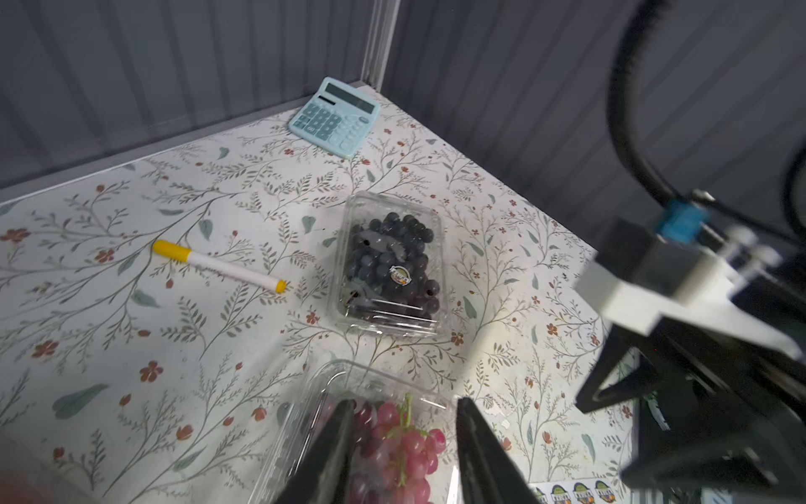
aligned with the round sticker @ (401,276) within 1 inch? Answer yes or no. No.
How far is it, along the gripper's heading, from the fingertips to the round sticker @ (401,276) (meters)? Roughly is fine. Roughly 0.20 meters ahead of the tips.
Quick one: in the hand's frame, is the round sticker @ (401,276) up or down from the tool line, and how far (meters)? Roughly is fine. Move 0.07 meters down.
